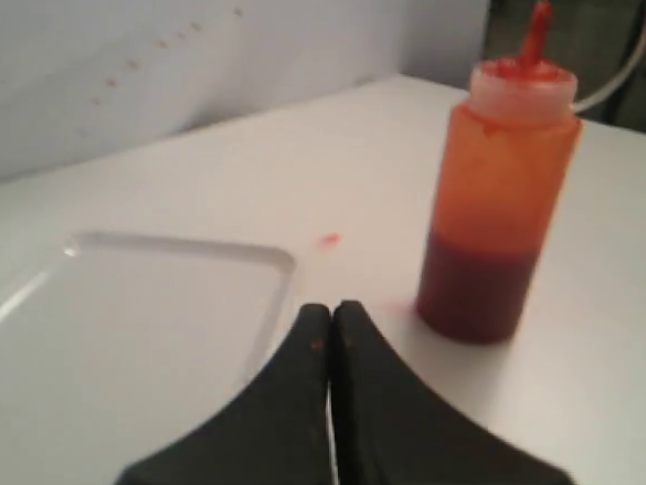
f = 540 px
Q: Does point (239, 130) fall at a range of less than 28 centimeters from the camera?
Options: Yes | No
A: No
Q: depth of point (363, 276)
Options: 40 centimeters | 19 centimeters
A: 40 centimeters
Q: Tell me how far into the scene point (257, 209) sits, measured from the camera.
Options: 385 centimeters | 193 centimeters | 97 centimeters | 48 centimeters
A: 48 centimeters
Q: Which object has the greater depth, point (194, 42) or point (31, 351)?
Options: point (31, 351) | point (194, 42)
A: point (194, 42)
Q: Depth estimate for point (133, 77), please.
Options: 54 centimeters | 91 centimeters
A: 54 centimeters
Q: how far away is point (239, 130) from point (257, 209)
Options: 19 centimeters | 10 centimeters
A: 19 centimeters
Q: How far off is point (231, 12) from whoever took this picture?
Options: 582 centimeters | 126 centimeters | 59 centimeters | 271 centimeters
A: 59 centimeters
Q: Tell me the distance between point (31, 351) and point (133, 77).
Options: 6 centimeters | 32 centimeters | 18 centimeters | 11 centimeters
A: 32 centimeters
